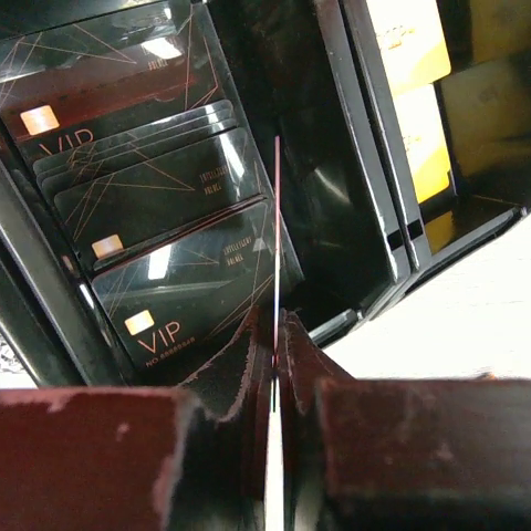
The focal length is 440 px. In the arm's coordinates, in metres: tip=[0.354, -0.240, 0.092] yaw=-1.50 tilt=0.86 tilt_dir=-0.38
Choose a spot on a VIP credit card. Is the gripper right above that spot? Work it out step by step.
VIP credit card: at (91, 80)
Spot straight below the gripper: (214, 291)
Offset right in the picture ~ -0.050 m
Offset up in the picture ~ 0.089 m
Picture right, in the arm's axes = (cos(yaw), sin(yaw)) = (cos(-1.50), sin(-1.50)) = (0.071, -0.997)
Picture up, in the arm's axes = (-sin(yaw), cos(yaw)) = (0.997, 0.071)
Move = offset right * picture right + offset up * picture up = -0.050 * (0.071, -0.997) + 0.089 * (0.997, 0.071) = (0.085, 0.056) m
Target = tip + move = (0.354, -0.240) + (0.085, 0.056) = (0.439, -0.184) m
Distance to move = sqrt(0.085**2 + 0.056**2) = 0.102 m
Lined up (within 0.02 m)? 0.102 >= 0.02, so no
